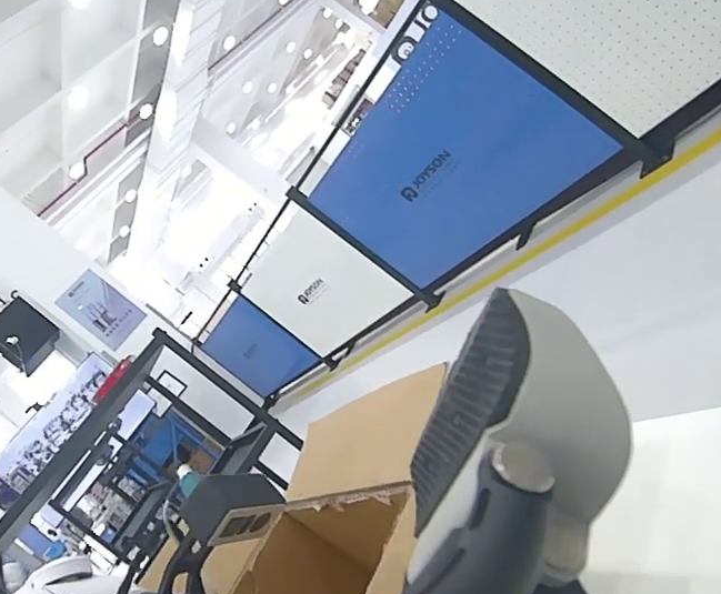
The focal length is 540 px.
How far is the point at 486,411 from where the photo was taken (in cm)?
9.0

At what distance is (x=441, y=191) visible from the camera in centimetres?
309.2

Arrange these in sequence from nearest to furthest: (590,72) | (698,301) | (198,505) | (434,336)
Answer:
1. (198,505)
2. (698,301)
3. (590,72)
4. (434,336)

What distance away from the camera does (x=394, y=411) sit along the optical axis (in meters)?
0.576

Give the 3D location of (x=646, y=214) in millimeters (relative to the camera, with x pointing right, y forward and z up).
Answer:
(1072, 2295, 304)

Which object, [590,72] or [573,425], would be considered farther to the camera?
[590,72]

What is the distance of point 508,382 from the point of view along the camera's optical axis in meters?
0.090

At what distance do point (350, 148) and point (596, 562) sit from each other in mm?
2801

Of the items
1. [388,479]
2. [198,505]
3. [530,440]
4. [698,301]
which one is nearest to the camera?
[530,440]

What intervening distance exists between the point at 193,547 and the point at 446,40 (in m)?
2.517

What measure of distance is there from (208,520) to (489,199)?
2.888 meters

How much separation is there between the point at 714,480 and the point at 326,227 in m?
3.237

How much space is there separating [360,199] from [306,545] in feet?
9.138

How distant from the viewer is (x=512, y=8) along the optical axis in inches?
88.67

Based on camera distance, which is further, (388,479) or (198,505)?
(388,479)

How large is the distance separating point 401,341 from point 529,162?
142.3 cm

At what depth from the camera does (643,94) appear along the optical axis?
235.3cm

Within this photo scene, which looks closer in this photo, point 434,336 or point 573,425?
point 573,425

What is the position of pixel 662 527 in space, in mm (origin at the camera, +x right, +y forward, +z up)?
(226, 468, -177)

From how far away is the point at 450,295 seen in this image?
138.72 inches

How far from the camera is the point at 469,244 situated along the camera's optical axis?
10.944 ft

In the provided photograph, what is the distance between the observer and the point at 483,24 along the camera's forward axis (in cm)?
233.6

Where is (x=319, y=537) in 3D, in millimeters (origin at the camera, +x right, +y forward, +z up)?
(-55, 697, -310)
